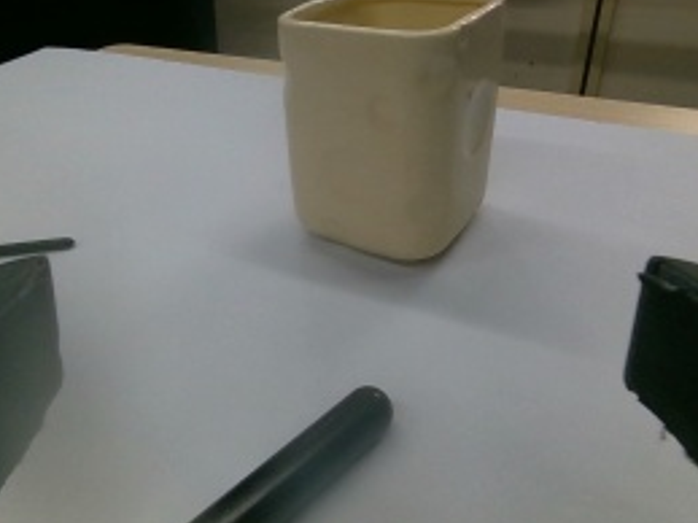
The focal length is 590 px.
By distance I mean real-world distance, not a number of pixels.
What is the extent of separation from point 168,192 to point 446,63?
19.4 centimetres

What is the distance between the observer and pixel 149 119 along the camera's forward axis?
0.443 m

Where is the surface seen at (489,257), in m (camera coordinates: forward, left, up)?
(0.285, -0.065, 0.002)

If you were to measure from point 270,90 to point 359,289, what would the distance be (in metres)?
0.277

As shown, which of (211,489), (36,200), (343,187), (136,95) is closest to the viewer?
(211,489)

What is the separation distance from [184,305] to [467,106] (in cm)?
15.0

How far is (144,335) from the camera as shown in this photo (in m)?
0.245

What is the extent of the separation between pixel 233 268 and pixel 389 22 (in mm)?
146

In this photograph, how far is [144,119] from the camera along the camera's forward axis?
1.455 ft

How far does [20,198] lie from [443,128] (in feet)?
0.878

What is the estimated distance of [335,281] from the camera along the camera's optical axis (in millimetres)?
272

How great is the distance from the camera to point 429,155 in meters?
0.243

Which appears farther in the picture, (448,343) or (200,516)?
(448,343)

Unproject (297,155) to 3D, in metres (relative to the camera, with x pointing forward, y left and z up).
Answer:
(0.271, 0.024, 0.050)

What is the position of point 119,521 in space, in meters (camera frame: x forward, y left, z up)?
(0.177, 0.071, -0.080)

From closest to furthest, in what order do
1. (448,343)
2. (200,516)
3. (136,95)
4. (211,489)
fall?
(200,516), (211,489), (448,343), (136,95)

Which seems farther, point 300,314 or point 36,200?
point 36,200

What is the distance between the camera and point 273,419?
20.9 cm

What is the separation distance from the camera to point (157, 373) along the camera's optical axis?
0.744ft

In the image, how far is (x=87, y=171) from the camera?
374mm

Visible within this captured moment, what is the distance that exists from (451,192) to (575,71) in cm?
132.6

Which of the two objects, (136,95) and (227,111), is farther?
(136,95)

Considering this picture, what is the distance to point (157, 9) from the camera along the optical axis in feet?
4.034
